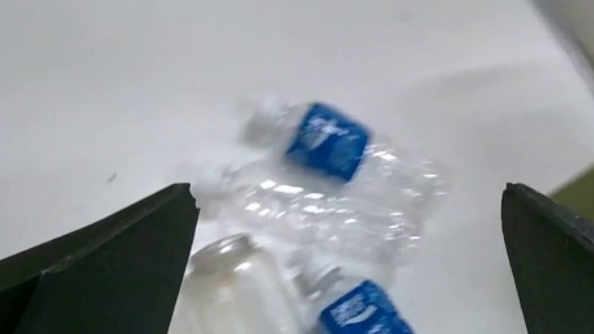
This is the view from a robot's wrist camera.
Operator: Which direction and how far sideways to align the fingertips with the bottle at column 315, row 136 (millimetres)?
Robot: left: 42 mm
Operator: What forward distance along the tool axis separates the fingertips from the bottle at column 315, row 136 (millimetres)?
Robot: around 226 mm
